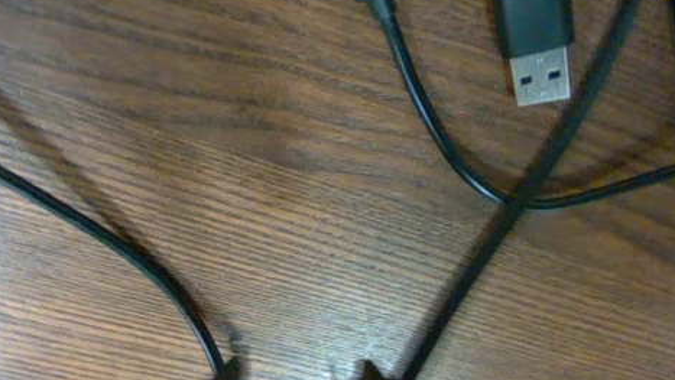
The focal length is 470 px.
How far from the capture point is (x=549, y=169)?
131 mm

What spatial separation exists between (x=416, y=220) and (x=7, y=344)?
0.12 m

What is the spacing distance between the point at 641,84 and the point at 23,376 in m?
0.18

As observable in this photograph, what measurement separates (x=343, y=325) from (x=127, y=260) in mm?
62

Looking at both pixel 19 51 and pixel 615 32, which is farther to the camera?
pixel 615 32

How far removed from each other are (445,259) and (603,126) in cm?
5.5

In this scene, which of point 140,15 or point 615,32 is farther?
point 615,32

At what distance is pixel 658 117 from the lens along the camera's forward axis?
0.433 ft

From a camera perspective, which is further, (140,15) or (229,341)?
(229,341)

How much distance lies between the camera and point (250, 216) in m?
0.12

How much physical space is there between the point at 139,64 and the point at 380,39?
56mm

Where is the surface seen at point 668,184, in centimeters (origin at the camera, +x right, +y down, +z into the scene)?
(9.4, -0.1, 13.9)

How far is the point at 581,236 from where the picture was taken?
0.456 feet

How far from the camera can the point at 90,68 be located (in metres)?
0.10

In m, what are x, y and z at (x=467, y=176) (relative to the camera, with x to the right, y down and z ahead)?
(0.034, -0.003, 0.125)

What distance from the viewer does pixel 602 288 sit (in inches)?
5.73

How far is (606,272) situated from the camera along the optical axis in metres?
0.14

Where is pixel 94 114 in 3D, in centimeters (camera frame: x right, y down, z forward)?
(-5.6, -1.7, 10.6)

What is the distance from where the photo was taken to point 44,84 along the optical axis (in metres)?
0.10

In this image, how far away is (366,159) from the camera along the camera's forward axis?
0.12 meters

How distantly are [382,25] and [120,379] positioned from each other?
4.61 inches
